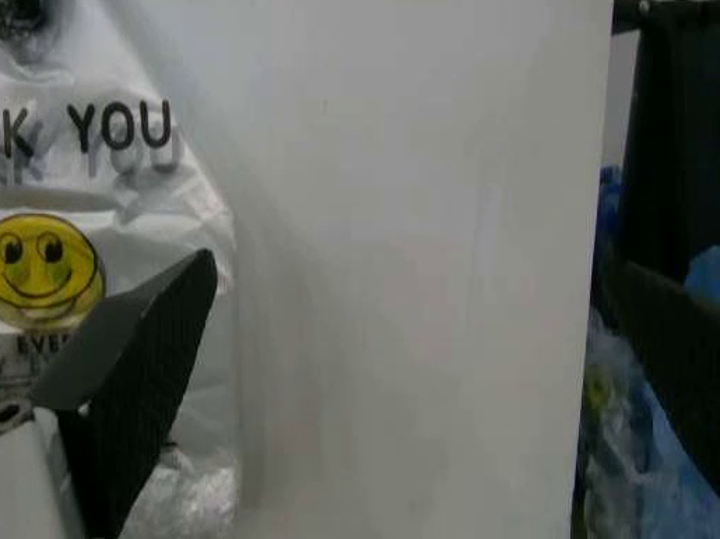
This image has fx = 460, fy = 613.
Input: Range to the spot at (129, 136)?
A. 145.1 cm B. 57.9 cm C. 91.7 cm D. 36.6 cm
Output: D
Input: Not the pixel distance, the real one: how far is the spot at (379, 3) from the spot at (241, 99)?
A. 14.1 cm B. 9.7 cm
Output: A
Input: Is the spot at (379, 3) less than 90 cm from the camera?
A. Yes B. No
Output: A
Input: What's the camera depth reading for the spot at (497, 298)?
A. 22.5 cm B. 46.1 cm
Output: B
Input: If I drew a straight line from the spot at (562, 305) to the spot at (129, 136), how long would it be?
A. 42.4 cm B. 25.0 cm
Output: A
